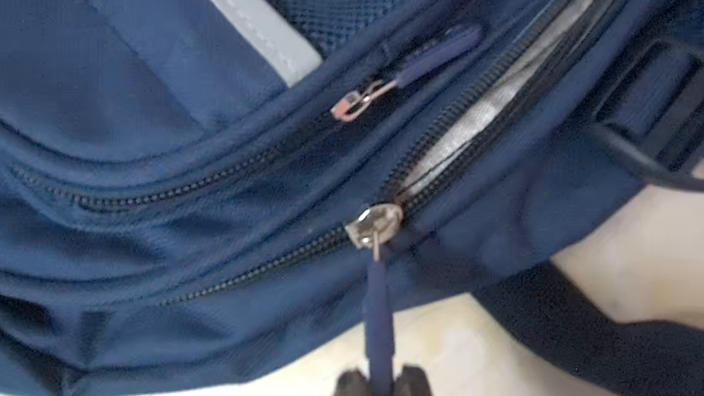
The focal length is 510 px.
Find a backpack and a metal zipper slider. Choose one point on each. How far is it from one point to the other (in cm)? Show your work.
Backpack: pixel (182, 13), depth ≈ 11.4 cm
Metal zipper slider: pixel (456, 42), depth ≈ 11.9 cm
Offset across the image ≈ 6.2 cm
Depth offset = 11.9 - 11.4 = 0.5 cm
Distance = √(offset across the image² + depth offset²) = √(6.2² + 0.5²) = 6.2 cm
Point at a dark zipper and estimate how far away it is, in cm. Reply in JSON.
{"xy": [329, 241], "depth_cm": 12.4}
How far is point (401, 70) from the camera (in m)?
0.116
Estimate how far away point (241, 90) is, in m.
0.109
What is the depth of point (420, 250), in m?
0.130
